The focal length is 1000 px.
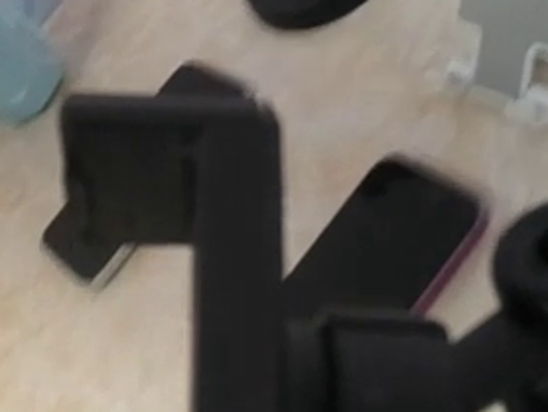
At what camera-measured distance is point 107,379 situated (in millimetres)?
520

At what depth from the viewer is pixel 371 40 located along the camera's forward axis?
0.54 metres

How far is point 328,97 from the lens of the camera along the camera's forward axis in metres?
0.54

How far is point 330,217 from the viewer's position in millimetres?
494

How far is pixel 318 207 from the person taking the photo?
1.646ft

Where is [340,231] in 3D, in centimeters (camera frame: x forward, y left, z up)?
(47.3, -3.1, -1.2)

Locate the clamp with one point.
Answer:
(166,166)

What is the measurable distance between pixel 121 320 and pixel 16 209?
0.505 feet

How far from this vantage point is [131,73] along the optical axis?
0.66 metres

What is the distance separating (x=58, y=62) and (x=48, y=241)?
0.17m

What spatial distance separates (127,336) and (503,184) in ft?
0.70

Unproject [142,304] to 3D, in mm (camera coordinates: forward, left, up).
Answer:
(536, 70, -53)

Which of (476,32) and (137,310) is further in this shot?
(137,310)

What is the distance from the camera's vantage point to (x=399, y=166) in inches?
18.62

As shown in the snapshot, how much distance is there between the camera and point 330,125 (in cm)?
52.7

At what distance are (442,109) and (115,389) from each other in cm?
21.7

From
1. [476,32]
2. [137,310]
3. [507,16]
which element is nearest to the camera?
[507,16]
